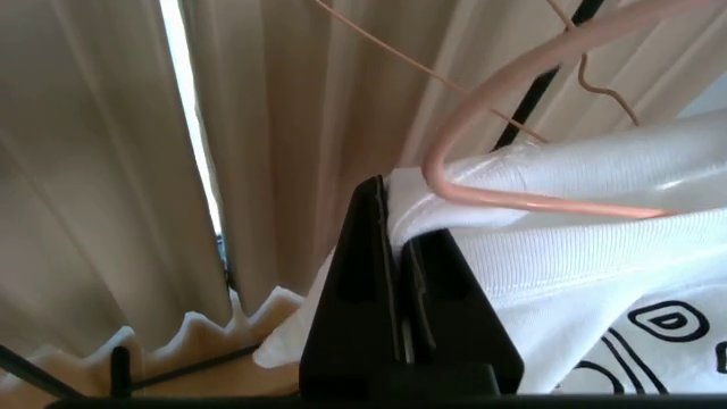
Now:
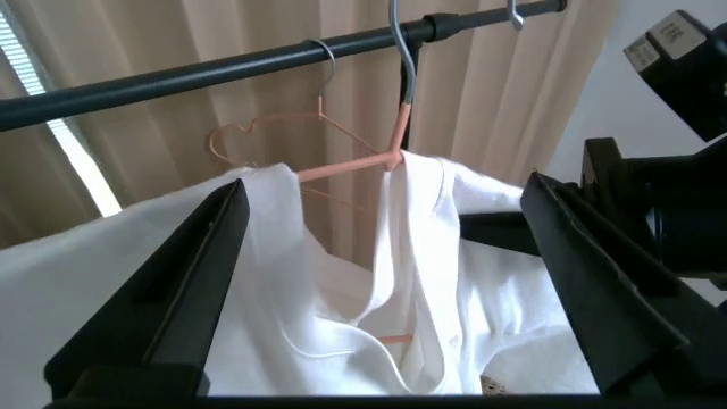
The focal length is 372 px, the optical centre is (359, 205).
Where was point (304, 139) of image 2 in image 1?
[423, 20]
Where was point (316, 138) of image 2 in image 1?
[436, 23]
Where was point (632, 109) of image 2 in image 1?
out of view
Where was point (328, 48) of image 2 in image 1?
out of view
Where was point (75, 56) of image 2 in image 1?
out of view
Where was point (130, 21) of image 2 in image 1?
out of view
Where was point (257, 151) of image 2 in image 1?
[365, 17]
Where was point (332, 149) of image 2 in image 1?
[447, 45]
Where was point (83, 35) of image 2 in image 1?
out of view
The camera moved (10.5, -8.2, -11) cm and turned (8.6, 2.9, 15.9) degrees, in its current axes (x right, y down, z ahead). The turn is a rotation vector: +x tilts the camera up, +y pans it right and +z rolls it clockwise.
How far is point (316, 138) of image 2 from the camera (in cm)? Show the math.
Same point in image 1: (436, 23)
Lens distortion: small
Without the rotation = (436, 23) rotated by (-8.6, -2.9, -15.9) degrees = (371, 78)
Shift in y = 78 - 138 = -60 px
Pixels from centre = 78 - 205 = -127 px
Depth = (focal length * move down - pixels from centre * move ahead) / shift = (372 * (-8.2) - (-127) * (-11)) / (-60) = (-3050.4 - 1397) / (-60) = -4447.4 / (-60) = 74.1 cm
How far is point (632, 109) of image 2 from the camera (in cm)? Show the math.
Same point in image 1: out of view, so can't triangulate
Estimated depth ~ 113.6 cm
